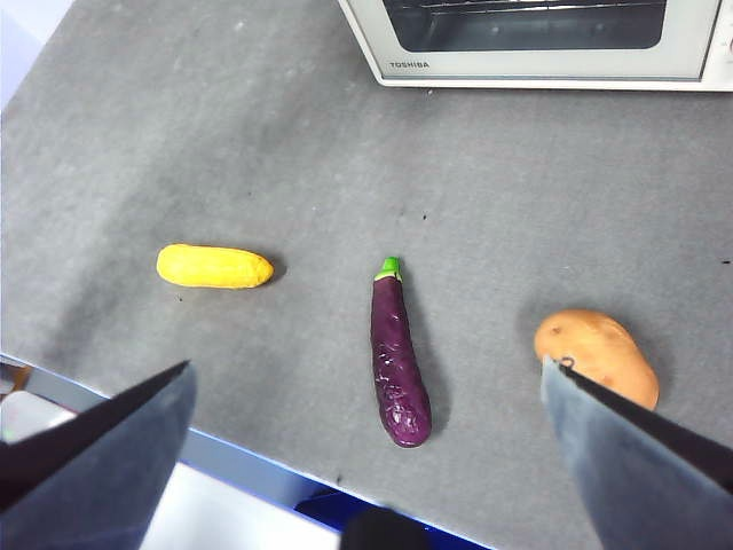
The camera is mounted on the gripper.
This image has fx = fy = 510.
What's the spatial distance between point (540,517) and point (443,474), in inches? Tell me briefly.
Approximately 2.9 in.
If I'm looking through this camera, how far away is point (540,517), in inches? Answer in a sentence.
I'd say 14.6 in.
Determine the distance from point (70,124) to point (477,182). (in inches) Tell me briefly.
Close to 24.0 in.
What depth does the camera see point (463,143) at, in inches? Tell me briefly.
20.4 in, roughly.
